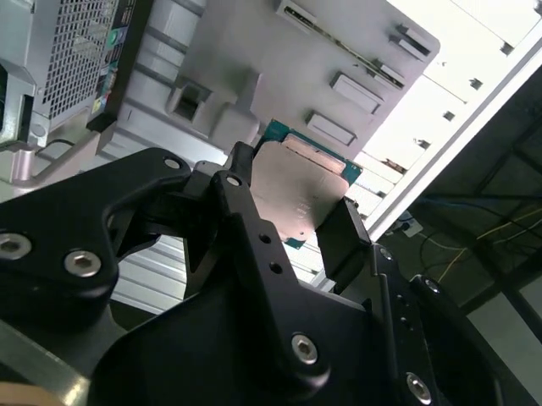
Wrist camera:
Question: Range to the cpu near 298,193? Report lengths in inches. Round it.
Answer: Depth: 6 inches.

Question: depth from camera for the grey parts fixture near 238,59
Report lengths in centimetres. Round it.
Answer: 34 centimetres or so.

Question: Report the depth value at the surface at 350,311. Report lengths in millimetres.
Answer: 92 millimetres, roughly.

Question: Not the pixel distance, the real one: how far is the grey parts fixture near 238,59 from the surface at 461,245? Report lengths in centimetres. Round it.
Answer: It comes to 150 centimetres.

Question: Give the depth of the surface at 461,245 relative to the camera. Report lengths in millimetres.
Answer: Maybe 1499 millimetres.

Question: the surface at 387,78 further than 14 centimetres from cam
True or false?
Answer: True

